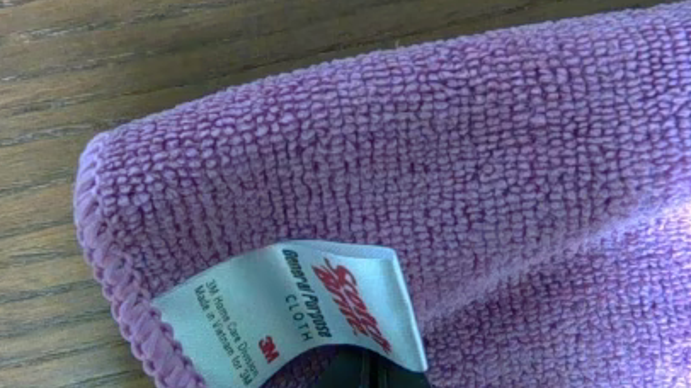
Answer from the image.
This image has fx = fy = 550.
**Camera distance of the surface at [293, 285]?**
0.082 metres

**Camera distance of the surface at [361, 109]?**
0.078 metres

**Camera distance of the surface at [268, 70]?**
0.097 metres

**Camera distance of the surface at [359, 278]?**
0.075 metres

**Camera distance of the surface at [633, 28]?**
0.078 metres

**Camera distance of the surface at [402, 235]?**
0.083 metres

